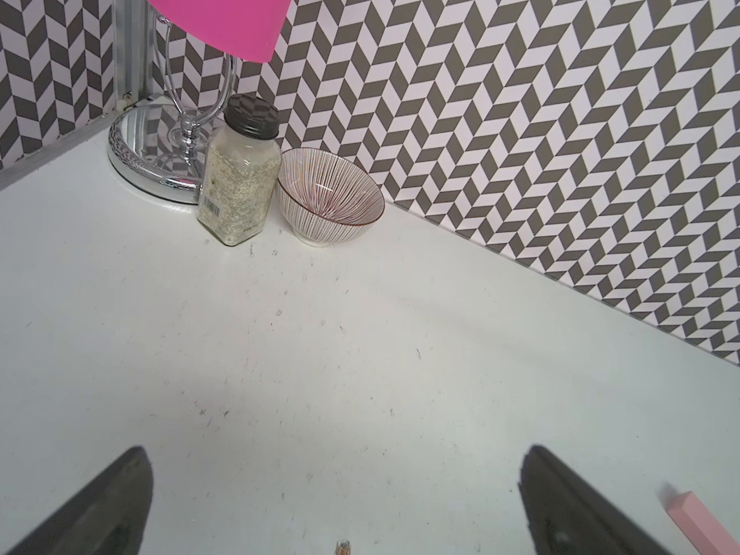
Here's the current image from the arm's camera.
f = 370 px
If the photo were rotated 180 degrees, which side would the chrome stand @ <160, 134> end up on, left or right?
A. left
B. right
B
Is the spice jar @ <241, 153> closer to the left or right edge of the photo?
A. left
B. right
A
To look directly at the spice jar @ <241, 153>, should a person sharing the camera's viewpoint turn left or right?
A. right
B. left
B
